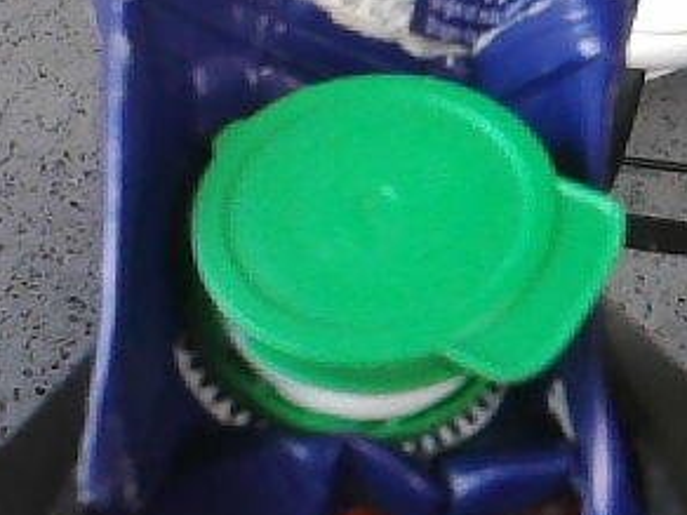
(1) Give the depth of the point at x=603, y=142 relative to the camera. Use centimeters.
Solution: 9cm
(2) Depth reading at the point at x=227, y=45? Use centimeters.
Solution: 9cm
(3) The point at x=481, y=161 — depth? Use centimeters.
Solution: 9cm
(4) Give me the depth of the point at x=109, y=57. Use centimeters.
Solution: 9cm
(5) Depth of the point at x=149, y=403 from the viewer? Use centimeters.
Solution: 9cm
